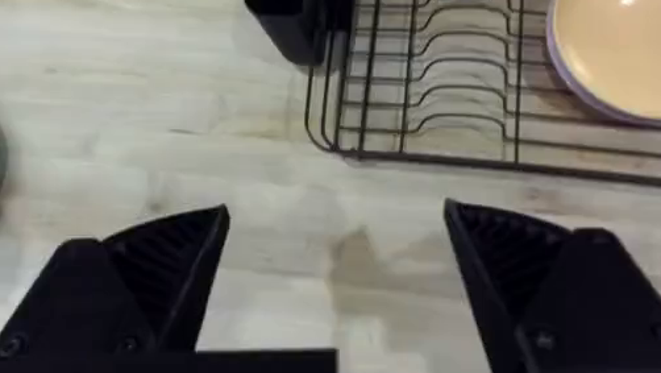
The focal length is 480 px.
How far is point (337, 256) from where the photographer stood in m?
0.477

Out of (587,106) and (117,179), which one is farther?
(117,179)

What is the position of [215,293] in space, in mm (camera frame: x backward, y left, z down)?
(-484, 115, 106)

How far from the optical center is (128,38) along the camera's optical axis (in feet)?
1.772

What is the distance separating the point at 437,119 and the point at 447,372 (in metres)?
0.244

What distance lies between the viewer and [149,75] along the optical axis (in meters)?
0.530

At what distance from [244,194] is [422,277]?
19.6 centimetres

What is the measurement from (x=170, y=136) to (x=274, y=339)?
238mm

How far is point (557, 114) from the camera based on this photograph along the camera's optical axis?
18.89 inches

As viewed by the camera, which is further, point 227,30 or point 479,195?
point 227,30

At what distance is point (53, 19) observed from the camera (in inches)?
21.83

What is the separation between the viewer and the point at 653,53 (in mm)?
441

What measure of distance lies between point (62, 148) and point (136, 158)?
0.286 ft

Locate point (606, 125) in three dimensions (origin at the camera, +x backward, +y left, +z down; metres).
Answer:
(-0.473, -0.272, -0.060)

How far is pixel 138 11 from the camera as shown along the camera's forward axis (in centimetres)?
54.5

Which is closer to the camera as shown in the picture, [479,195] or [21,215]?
[479,195]

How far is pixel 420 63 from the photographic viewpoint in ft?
1.647

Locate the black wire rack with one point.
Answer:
(431, 137)
